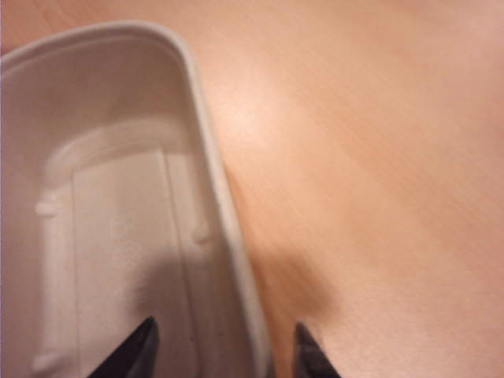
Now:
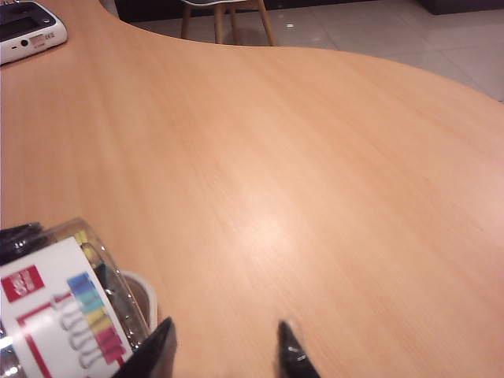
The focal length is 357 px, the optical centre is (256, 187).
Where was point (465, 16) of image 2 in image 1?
out of view
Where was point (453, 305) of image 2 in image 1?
[387, 34]
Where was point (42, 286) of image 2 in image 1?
moved
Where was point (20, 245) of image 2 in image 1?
moved
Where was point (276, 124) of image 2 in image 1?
out of view
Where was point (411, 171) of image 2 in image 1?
out of view
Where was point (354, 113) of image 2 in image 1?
out of view
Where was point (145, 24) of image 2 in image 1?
out of view
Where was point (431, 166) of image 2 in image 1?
out of view
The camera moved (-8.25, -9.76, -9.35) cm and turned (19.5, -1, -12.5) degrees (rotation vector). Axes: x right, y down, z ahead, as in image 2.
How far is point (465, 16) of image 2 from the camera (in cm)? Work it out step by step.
In image 1: out of view, so can't triangulate
Depth ~ 269.1 cm
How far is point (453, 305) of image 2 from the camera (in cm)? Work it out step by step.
In image 1: (387, 34)
Lens distortion: small
Corrected for the turn = (387, 34) rotated by (-19.5, 1, 12.5) degrees = (401, 192)
Shift in y = 192 - 305 = -113 px
Pixels from centre = 192 - 187 = 5 px
Depth = (focal length * move down - pixels from centre * move ahead) / shift = (357 * (-9.76) - 5 * (-9.35)) / (-113) = (-3484.32 - (-46.75)) / (-113) = -3437.57 / (-113) = 30.4 cm
